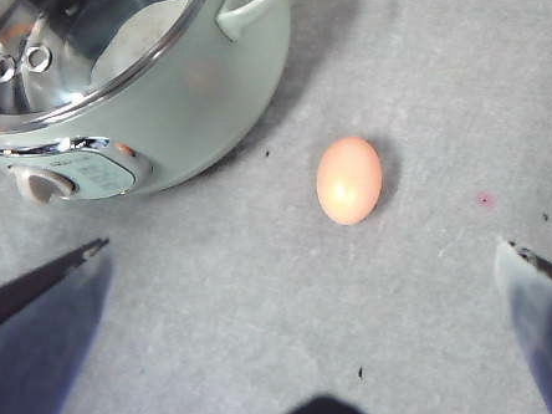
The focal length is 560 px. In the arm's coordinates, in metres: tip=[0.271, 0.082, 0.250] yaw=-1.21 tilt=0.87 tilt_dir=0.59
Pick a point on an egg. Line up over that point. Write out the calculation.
Egg: pixel (348, 179)
Where the gripper would land: (413, 361)
Error right in the picture ≈ -0.030 m
Error up in the picture ≈ 0.103 m
Picture right, in the arm's axes = (cos(yaw), sin(yaw)) = (cos(-1.21), sin(-1.21)) = (0.353, -0.936)
Picture up, in the arm's axes = (-sin(yaw), cos(yaw)) = (0.936, 0.353)
Move = error right × picture right + error up × picture up = -0.030 × (0.353, -0.936) + 0.103 × (0.936, 0.353) = (0.086, 0.064) m
Goal = tip + move = (0.271, 0.082) + (0.086, 0.064) = (0.357, 0.146) m
Distance to move = √(0.086² + 0.064²) = 0.107 m
Lined up to begin with (within 0.02 m)? 0.107 ≥ 0.02, so no
